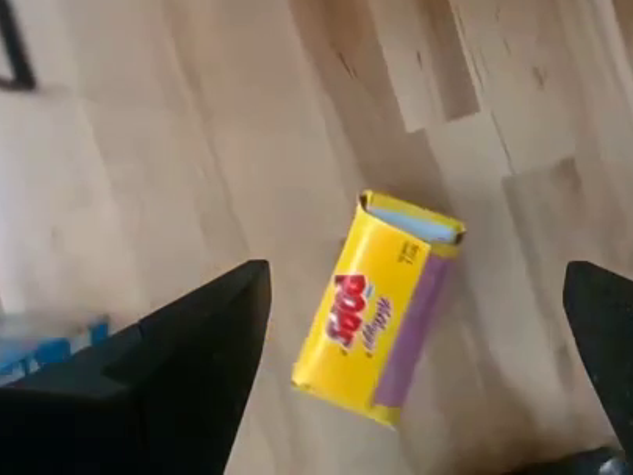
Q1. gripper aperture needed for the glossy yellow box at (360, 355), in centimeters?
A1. 3.8 centimeters.

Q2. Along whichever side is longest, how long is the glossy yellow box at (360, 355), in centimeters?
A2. 7.4 centimeters.

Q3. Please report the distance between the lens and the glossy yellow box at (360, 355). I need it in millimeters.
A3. 174 millimeters.

